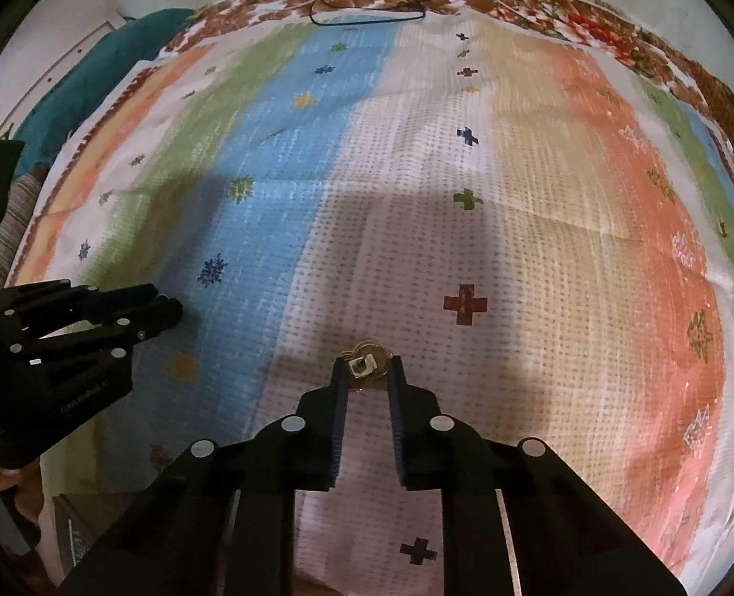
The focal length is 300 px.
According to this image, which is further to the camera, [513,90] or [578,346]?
[513,90]

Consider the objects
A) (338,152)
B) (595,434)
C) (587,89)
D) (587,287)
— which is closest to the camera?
(595,434)

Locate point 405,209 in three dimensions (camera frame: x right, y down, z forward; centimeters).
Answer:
(2.1, -4.7, 15.3)

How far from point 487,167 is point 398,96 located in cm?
9.6

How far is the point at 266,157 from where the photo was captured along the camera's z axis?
0.606 feet

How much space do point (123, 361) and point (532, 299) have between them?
183 millimetres

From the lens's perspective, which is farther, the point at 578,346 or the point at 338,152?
the point at 338,152

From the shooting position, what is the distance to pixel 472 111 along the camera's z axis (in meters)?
0.18

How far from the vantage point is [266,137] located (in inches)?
7.73

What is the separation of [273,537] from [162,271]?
182mm

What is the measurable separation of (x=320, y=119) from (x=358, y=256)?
12.6cm

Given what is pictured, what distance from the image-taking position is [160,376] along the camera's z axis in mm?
138

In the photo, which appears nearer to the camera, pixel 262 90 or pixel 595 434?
pixel 595 434

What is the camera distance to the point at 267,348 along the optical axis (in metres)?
0.14

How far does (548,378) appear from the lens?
0.11 m

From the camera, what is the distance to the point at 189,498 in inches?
1.84

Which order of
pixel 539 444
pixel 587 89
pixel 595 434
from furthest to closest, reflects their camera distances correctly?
1. pixel 587 89
2. pixel 595 434
3. pixel 539 444

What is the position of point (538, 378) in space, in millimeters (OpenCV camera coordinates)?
(77, 36, 114)

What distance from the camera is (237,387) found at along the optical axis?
13.1 cm

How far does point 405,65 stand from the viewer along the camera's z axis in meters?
0.22

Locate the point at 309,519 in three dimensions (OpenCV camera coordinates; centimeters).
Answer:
(-2.6, 9.9, 10.4)

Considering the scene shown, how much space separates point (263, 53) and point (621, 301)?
0.45 metres

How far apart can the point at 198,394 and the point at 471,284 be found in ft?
0.49
